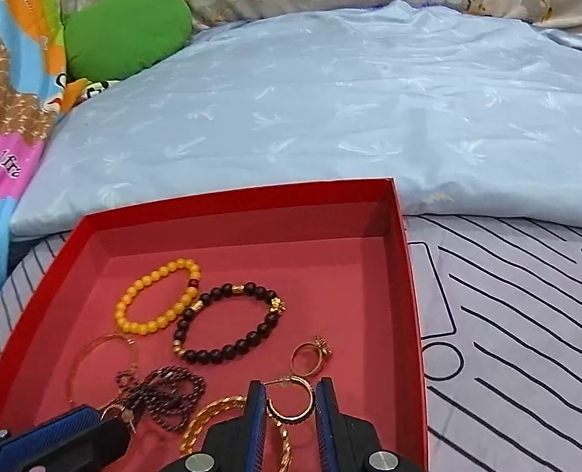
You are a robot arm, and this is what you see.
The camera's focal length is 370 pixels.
What depth would a depth sensor at the camera report for the pale lilac sheet seen at (556, 378)? Give it in centimetres. A rough figure will do.
Answer: It's about 15 centimeters away.
Q: distance between the surface at (411, 469) and the pale lilac sheet seen at (556, 378)? Give it in centimetres. A rough figure will do.
Answer: Close to 14 centimeters.
Need depth of the surface at (457, 137) from the camera. Give it in centimetres. A rough figure will do.
Answer: It's about 28 centimeters away.
Looking at this photo, what's the depth of the surface at (38, 289)? Give it in centimetres. A rough figure will do.
Answer: Maybe 21 centimeters.
Looking at this photo, what's the depth of the surface at (79, 421)? Give it in centimetres. A rough figure will do.
Answer: 12 centimeters from the camera.
